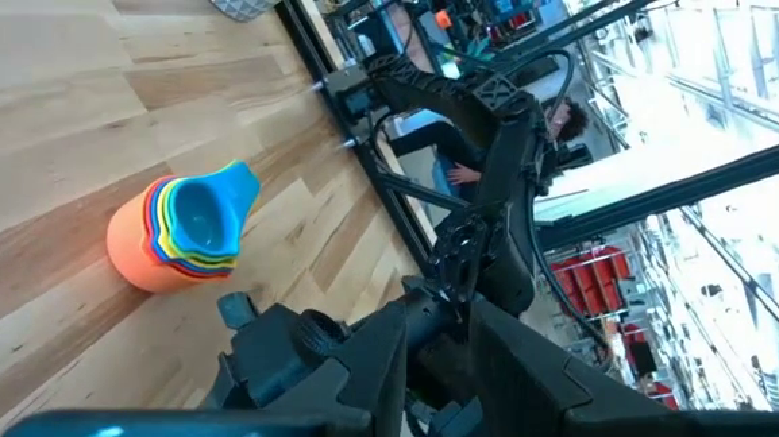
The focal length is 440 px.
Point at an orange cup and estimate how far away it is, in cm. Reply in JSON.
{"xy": [149, 274], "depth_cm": 31.0}
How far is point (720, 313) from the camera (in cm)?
443.2
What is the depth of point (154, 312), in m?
0.341
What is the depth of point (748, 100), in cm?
411.0
